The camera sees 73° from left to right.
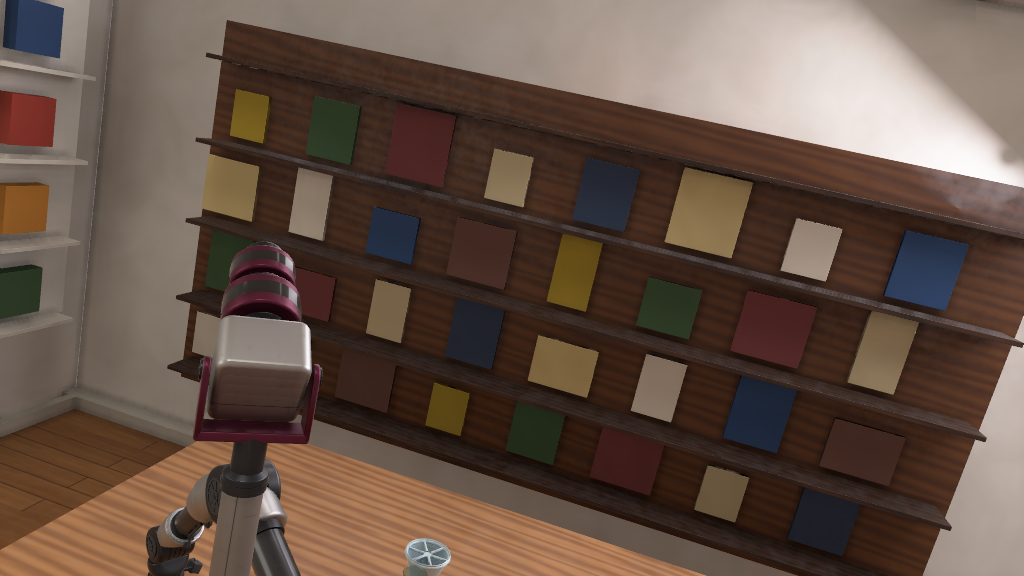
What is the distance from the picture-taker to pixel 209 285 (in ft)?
11.334

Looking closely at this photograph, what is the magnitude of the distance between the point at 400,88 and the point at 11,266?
78.87 inches

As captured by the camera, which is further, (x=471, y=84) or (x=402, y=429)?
(x=402, y=429)

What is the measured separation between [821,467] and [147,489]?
8.434 feet

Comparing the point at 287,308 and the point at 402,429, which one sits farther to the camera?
the point at 402,429

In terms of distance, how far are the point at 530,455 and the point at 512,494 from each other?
497 mm

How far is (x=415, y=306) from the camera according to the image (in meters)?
3.241

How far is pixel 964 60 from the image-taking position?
9.303ft

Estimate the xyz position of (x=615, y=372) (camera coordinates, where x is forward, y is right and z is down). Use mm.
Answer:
(3072, 460, 376)

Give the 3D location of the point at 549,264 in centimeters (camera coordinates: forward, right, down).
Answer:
(306.5, 16.6, -10.4)

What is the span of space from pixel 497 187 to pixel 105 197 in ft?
7.781

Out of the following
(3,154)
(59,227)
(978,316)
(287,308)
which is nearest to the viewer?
(287,308)

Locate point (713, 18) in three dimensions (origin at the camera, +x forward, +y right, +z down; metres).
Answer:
(3.026, 0.883, -1.181)

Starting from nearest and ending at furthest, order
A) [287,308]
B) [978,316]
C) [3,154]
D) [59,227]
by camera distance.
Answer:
[287,308] → [978,316] → [3,154] → [59,227]

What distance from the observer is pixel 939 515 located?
2762 mm

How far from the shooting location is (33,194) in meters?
3.161

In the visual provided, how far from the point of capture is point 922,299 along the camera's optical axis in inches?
107.30

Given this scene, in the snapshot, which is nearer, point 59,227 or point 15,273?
point 15,273

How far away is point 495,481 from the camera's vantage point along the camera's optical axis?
141.89 inches

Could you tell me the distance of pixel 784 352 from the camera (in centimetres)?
287.6

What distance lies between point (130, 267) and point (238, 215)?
102.8cm

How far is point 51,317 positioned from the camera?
3.443m

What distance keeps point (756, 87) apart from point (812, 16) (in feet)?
1.166
